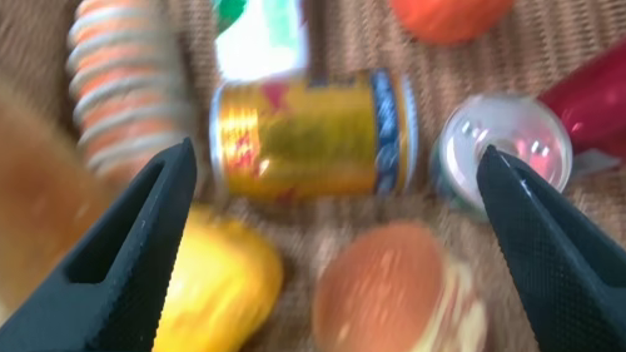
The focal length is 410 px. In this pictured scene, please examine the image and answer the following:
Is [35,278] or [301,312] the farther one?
[301,312]

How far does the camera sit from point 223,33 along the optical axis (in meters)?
0.220

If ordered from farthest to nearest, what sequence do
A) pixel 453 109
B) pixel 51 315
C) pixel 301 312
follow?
pixel 453 109, pixel 301 312, pixel 51 315

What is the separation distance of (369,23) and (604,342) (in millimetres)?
238

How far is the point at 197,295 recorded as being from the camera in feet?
0.537

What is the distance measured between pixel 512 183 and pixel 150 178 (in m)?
0.098

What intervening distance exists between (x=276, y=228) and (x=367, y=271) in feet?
0.228

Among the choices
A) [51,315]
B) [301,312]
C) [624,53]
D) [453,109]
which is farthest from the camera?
[453,109]

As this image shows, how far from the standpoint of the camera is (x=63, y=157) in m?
0.165

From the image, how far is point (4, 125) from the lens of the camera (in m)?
0.140

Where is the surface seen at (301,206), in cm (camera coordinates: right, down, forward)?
(-0.7, 1.8, 24.2)

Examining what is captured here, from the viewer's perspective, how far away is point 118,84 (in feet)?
0.699

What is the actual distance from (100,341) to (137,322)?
0.59 inches

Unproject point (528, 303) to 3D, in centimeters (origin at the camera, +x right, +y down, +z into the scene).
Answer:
(5.5, 3.3, 10.4)

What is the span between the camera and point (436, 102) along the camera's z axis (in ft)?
0.850

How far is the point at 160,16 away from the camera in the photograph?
0.247 metres

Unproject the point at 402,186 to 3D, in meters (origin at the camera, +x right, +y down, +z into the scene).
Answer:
(0.043, 0.005, 0.198)

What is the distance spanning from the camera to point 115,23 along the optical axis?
0.226 m

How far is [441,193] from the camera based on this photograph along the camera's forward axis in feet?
0.755

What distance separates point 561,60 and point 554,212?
21.3 cm

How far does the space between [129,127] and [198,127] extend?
40 millimetres
